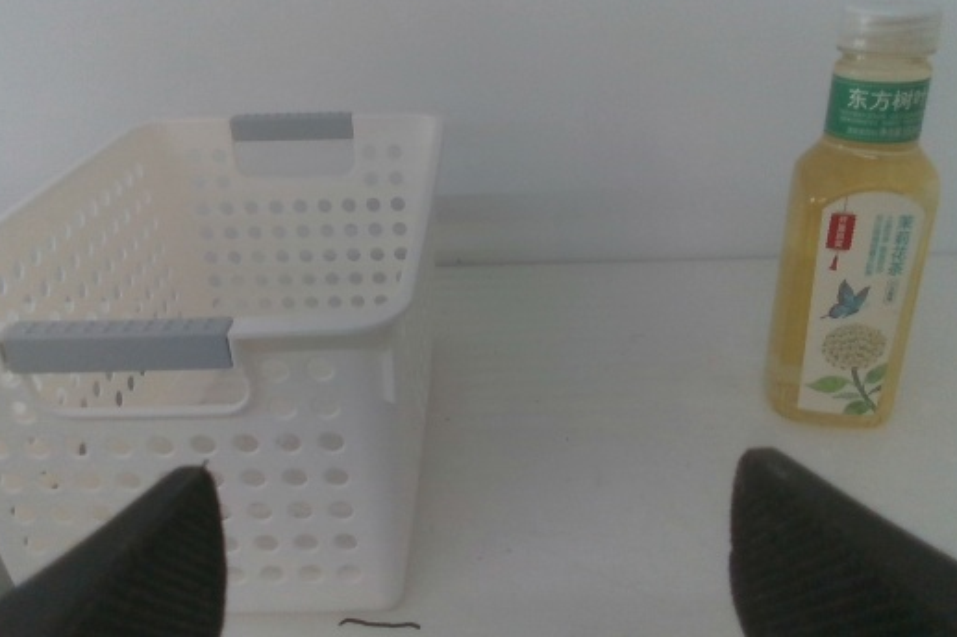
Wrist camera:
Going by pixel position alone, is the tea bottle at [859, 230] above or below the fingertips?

Above.

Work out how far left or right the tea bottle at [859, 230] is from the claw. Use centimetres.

Right: 18.4cm.

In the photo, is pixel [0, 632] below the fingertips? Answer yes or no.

Yes.

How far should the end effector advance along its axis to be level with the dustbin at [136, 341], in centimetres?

12.8cm.

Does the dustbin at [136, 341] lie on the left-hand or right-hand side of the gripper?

Left.

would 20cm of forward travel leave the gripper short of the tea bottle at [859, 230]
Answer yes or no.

Yes.

